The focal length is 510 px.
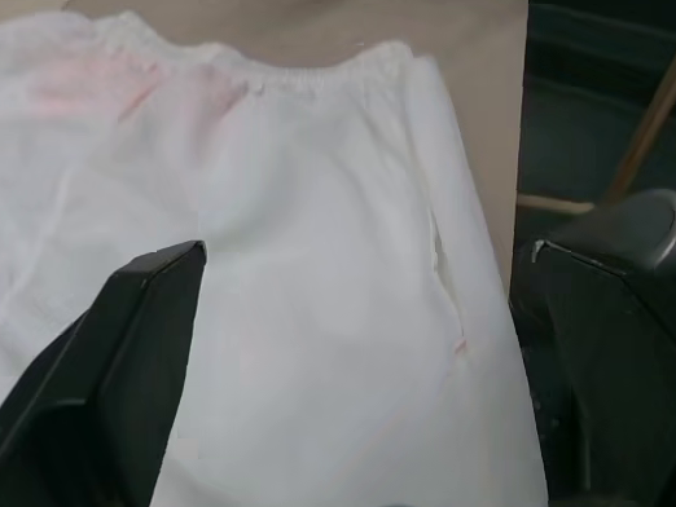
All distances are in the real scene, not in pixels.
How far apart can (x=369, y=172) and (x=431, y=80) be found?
81mm

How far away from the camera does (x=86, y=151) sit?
0.919 feet

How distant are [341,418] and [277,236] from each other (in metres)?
0.092

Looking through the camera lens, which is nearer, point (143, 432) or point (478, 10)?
point (143, 432)

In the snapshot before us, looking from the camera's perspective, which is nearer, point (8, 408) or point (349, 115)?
point (8, 408)

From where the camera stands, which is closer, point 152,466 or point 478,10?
point 152,466

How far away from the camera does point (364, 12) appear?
0.369 m

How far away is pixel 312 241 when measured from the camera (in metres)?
0.242

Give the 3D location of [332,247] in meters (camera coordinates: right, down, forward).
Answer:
(-0.003, -0.003, 0.240)

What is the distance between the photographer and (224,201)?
0.258 metres

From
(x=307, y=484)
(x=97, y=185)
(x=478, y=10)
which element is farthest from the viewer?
(x=478, y=10)

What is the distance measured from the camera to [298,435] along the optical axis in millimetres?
193

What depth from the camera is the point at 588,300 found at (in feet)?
0.289

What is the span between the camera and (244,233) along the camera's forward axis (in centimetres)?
24.7

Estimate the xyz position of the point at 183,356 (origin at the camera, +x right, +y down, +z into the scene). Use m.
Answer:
(-0.028, 0.018, 0.091)

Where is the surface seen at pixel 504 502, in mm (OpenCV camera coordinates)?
(55, 83, 173)

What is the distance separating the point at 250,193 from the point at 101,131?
0.346 ft

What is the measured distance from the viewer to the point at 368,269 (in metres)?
0.232

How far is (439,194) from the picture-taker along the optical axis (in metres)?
0.252

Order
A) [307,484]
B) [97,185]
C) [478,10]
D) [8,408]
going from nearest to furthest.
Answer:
[8,408] → [307,484] → [97,185] → [478,10]

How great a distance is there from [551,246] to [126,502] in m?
0.089

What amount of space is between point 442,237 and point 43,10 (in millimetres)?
401

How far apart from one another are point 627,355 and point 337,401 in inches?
5.39
